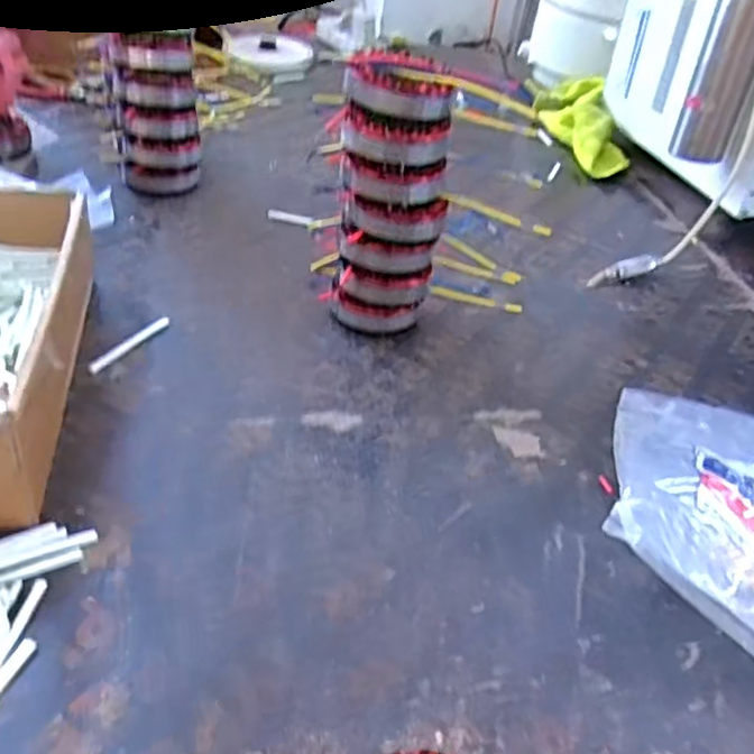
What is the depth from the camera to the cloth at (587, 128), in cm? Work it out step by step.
Edge pixels: (564, 80), (595, 180)
Physical span across the line of sight: about 16.3 cm
Span in pixels = sqrt((595 - 564)^2 + (180 - 80)^2) = 105 px
Focal length: about 710 px
Depth = focal length * physical span / span in pixels = 710 * 16.3 / 105 = 110.2 cm
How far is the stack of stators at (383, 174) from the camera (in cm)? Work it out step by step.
Edge pixels: (404, 50), (383, 334)
Physical span across the line of sight: about 24.5 cm
Span in pixels = sqrt((404 - 383)^2 + (334 - 50)^2) = 285 px
Depth = focal length * physical span / span in pixels = 710 * 24.5 / 285 = 61.0 cm
